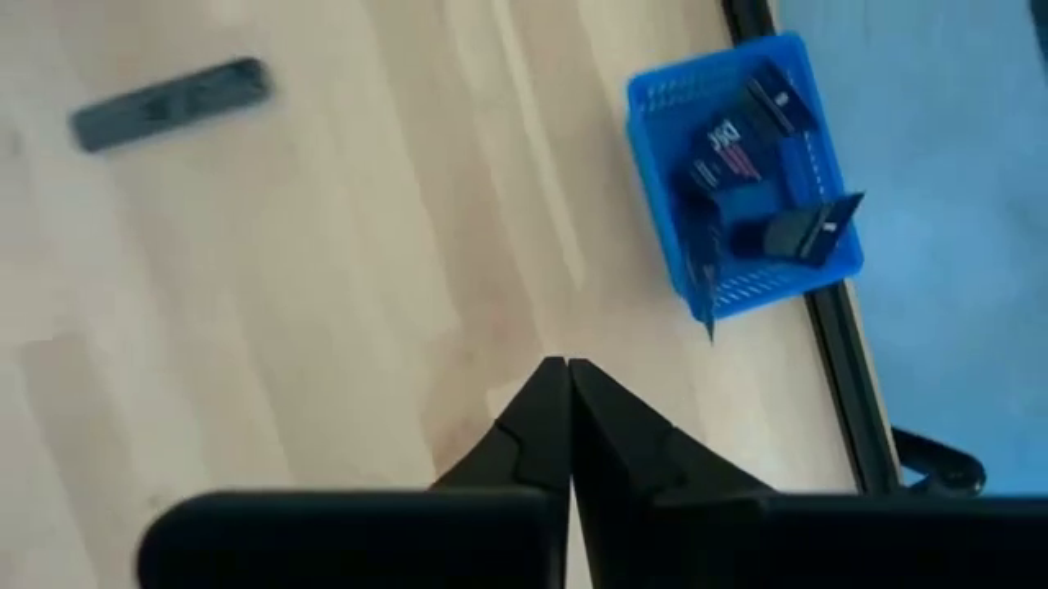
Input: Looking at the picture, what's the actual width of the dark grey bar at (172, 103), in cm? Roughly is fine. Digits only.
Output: 3
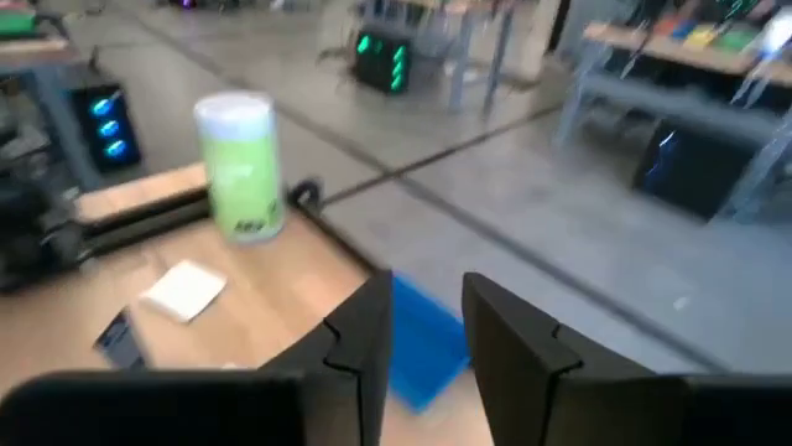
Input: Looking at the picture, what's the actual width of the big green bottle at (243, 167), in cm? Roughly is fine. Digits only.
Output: 10
